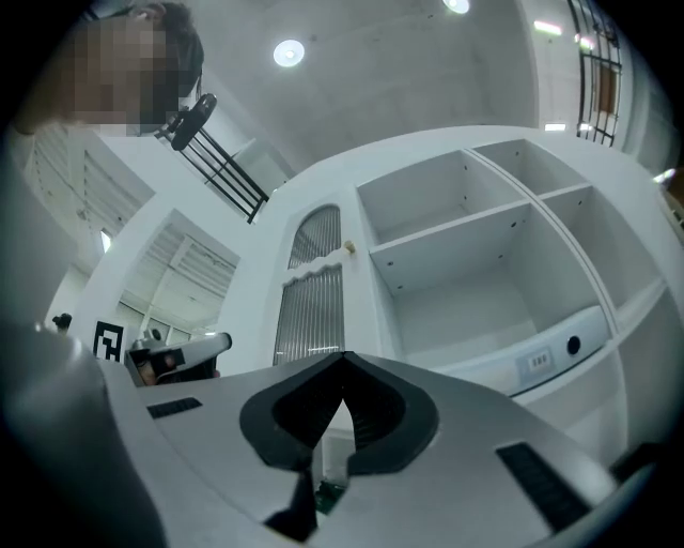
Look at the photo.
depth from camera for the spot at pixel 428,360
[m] 0.374 metres
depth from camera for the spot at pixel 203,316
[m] 3.108 metres
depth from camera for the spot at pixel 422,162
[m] 0.443 metres
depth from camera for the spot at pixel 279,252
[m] 0.516 metres
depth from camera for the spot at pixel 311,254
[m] 0.430 metres
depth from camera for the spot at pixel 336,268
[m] 0.361 metres
